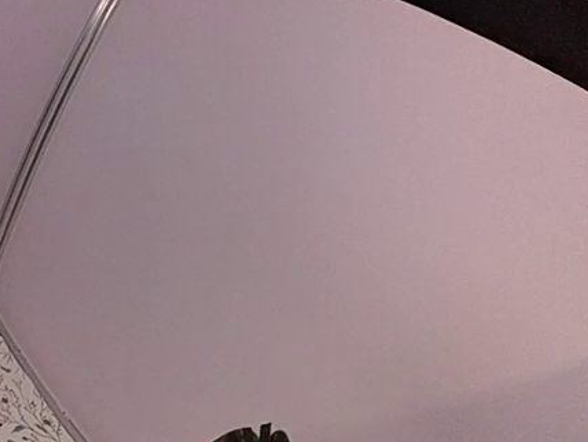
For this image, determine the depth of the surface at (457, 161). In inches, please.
About 22.4in.
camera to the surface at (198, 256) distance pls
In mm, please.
About 717mm.
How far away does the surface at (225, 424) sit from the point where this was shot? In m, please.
About 0.674m.
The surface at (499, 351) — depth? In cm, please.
About 52.9cm.
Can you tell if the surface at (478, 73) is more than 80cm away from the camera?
Nope.
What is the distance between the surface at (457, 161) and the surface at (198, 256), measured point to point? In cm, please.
About 40.6cm.
